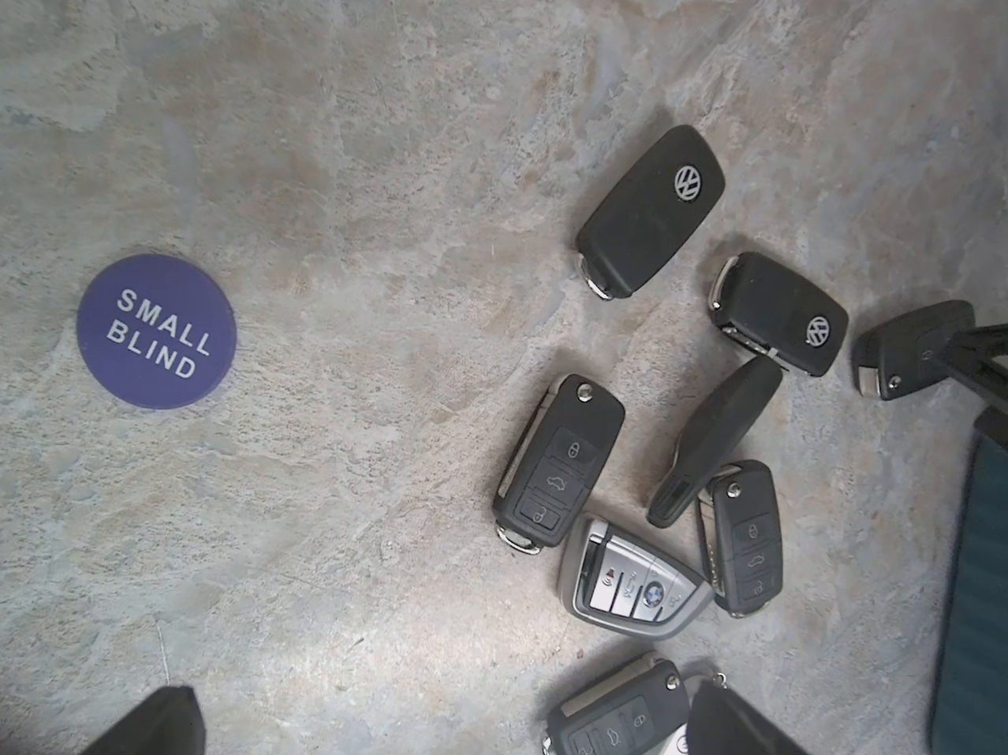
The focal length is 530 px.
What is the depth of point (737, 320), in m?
0.219
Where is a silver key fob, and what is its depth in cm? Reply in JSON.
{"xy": [627, 585], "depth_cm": 22.1}
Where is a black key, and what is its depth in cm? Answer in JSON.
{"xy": [664, 195], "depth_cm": 20.0}
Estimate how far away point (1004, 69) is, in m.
0.256
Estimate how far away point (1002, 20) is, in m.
0.252
